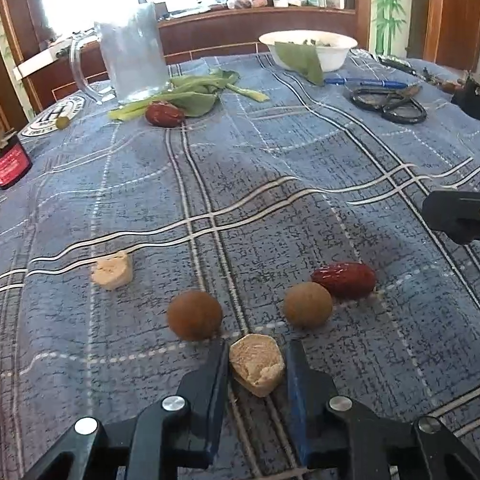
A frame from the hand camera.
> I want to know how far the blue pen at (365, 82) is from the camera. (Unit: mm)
328 mm
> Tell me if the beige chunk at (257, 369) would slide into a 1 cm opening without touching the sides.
no
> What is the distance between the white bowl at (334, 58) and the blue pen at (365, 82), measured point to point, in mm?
59 mm
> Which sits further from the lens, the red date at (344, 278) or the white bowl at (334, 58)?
the white bowl
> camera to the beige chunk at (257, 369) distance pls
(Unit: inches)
4.5 in
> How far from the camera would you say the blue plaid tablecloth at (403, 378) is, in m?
0.118 m
